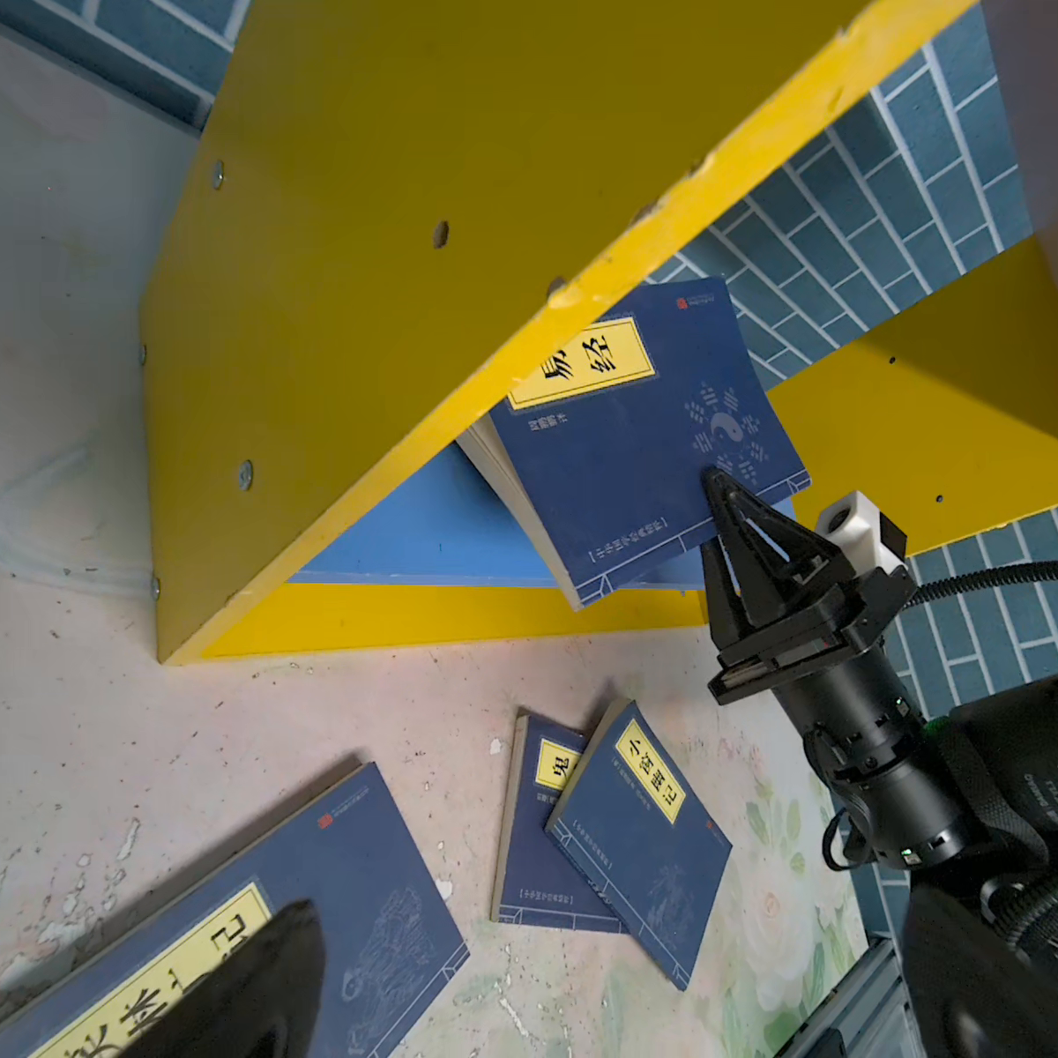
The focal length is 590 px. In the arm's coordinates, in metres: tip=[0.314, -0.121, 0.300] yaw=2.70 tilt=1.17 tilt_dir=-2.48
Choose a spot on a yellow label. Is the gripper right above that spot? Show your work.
Yellow label: pixel (143, 997)
Where the gripper would land: (146, 930)
Offset right in the picture ≈ 0.007 m
Offset up in the picture ≈ -0.023 m
Picture right, in the arm's axes = (cos(yaw), sin(yaw)) = (cos(2.70), sin(2.70)) = (-0.904, 0.427)
Picture up, in the arm's axes = (-sin(yaw), cos(yaw)) = (-0.427, -0.904)
Move = offset right × picture right + offset up × picture up = 0.007 × (-0.904, 0.427) + (-0.023) × (-0.427, -0.904) = (0.003, 0.024) m
New position = tip + move = (0.314, -0.121) + (0.003, 0.024) = (0.317, -0.097) m
Distance to move = √(0.003² + 0.024²) = 0.024 m
Lined up (within 0.02 m)? 0.024 ≥ 0.02, so no
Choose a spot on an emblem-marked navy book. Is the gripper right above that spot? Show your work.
Emblem-marked navy book: pixel (643, 406)
Where the gripper would land: (146, 930)
Offset right in the picture ≈ 0.096 m
Offset up in the picture ≈ 0.209 m
Picture right, in the arm's axes = (cos(yaw), sin(yaw)) = (cos(2.70), sin(2.70)) = (-0.904, 0.427)
Picture up, in the arm's axes = (-sin(yaw), cos(yaw)) = (-0.427, -0.904)
Move = offset right × picture right + offset up × picture up = 0.096 × (-0.904, 0.427) + 0.209 × (-0.427, -0.904) = (-0.176, -0.148) m
New position = tip + move = (0.314, -0.121) + (-0.176, -0.148) = (0.138, -0.269) m
Distance to move = √((-0.176)² + (-0.148)²) = 0.230 m
Lined up (within 0.02 m)? 0.230 ≥ 0.02, so no
